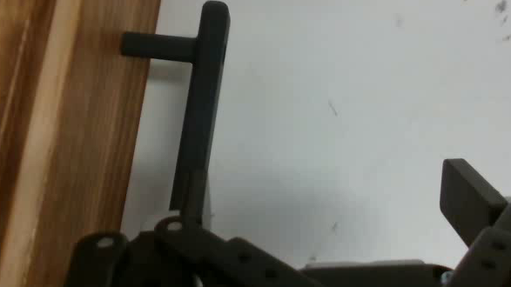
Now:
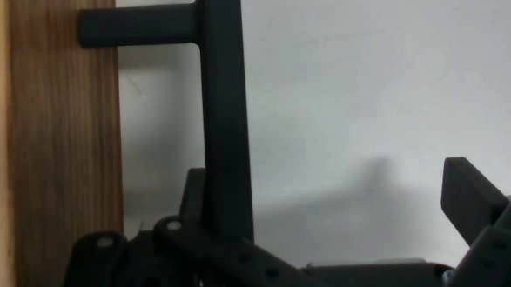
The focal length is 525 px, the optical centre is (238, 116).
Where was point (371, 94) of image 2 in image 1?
out of view
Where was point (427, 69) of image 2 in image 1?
out of view
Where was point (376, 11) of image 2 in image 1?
out of view
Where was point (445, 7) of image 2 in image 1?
out of view
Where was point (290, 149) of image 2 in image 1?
hidden
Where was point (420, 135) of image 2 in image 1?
out of view
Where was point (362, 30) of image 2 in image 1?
out of view
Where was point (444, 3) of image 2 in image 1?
out of view
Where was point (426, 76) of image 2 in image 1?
out of view
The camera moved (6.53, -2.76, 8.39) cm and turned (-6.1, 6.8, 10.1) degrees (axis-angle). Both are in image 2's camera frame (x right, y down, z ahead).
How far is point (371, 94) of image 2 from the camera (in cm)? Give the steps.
In image 1: out of view, so can't triangulate
Estimated depth ≈ 23.7 cm
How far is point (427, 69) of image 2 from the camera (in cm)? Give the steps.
In image 1: out of view, so can't triangulate
Estimated depth ≈ 23.7 cm
